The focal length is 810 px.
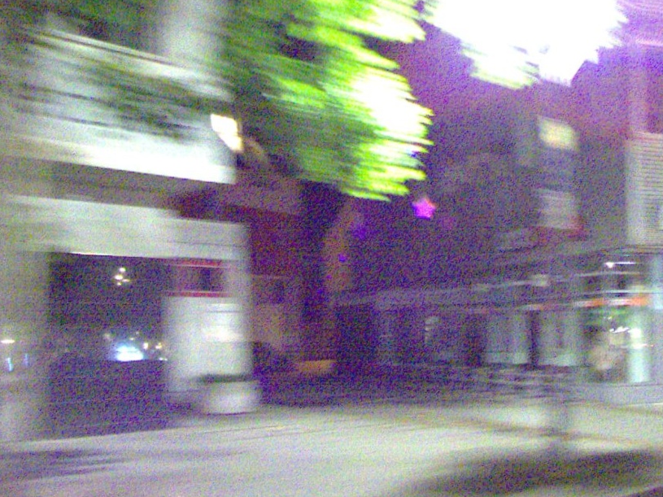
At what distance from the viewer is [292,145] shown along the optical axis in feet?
30.4

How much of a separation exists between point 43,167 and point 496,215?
11.7 metres

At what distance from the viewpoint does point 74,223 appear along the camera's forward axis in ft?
34.2

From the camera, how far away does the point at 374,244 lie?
25.0m

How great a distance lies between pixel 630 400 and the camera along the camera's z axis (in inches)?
633

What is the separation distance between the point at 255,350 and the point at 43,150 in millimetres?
23203

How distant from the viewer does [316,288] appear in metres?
54.1

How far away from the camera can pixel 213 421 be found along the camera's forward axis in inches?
457

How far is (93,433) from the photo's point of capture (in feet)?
33.0

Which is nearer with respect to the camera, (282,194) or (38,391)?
(38,391)

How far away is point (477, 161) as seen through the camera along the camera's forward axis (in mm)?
22632

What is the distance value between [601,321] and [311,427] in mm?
8812

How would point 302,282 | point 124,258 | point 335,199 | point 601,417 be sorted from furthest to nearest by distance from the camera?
1. point 335,199
2. point 302,282
3. point 601,417
4. point 124,258

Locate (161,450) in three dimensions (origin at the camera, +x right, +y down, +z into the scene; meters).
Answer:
(-1.91, 2.17, 8.80)

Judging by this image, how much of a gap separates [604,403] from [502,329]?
5735mm

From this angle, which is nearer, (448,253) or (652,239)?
(652,239)

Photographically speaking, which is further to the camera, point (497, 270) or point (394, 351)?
point (394, 351)

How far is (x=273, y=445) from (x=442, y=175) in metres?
14.2

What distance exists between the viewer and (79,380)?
10.1 m

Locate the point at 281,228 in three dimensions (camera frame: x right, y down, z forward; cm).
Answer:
(-251, -95, 4006)

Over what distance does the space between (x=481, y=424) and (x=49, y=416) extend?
579 centimetres

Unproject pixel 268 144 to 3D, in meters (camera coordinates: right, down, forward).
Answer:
(-0.71, -1.12, 9.22)

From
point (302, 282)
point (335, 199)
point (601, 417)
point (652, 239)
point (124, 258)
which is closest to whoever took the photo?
point (124, 258)
